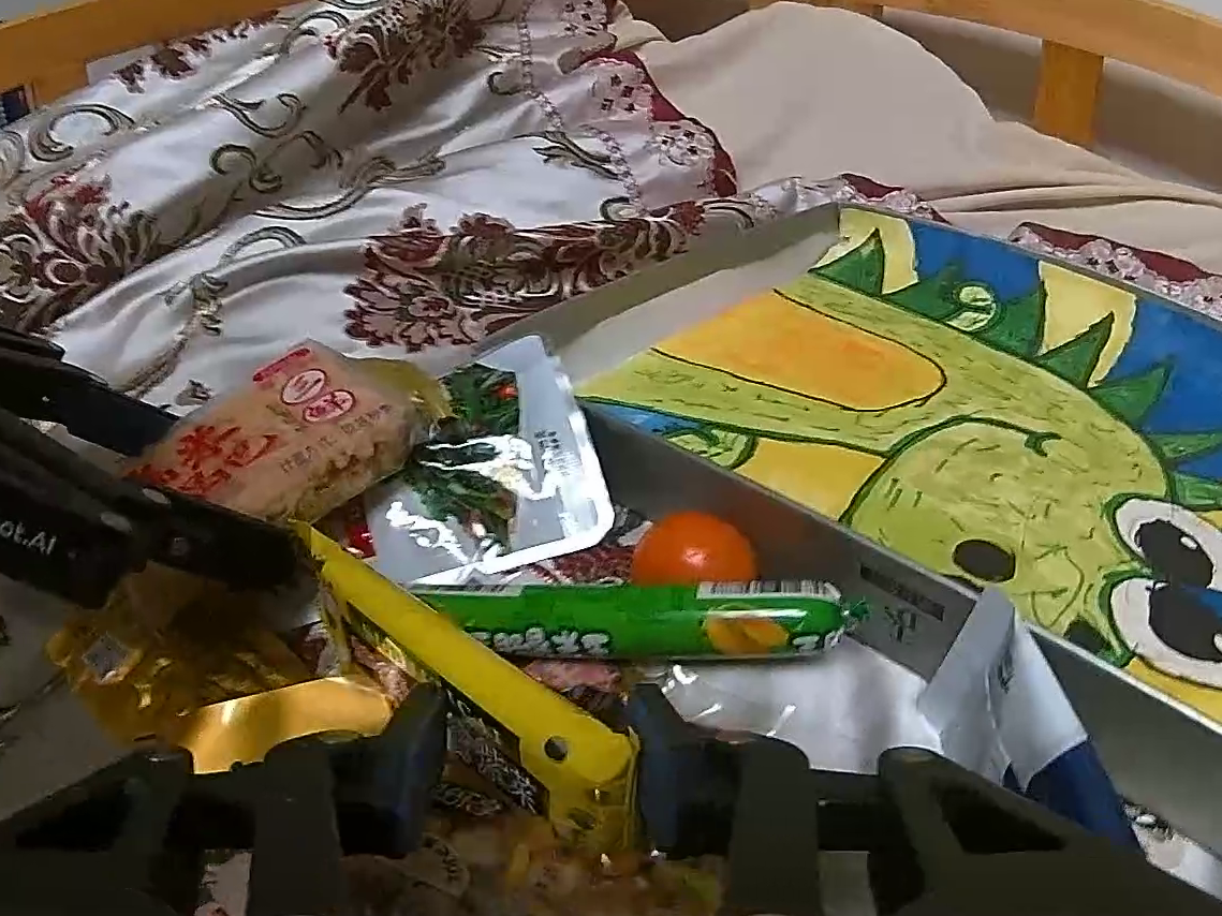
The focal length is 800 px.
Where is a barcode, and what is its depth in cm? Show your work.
Position in the image: (715, 588)
Edges: (697, 588), (836, 589)
Size in the image = √((836 − 697)² + (589 − 588)²) = 139 px
Actual size ≈ 3.3 cm
Distance from the camera = focal length × actual size ÷ size in the image = 800 × 3.3 ÷ 139 = 19.0 cm
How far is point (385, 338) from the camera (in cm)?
35.6
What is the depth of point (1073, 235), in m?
0.35
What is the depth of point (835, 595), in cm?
17.9
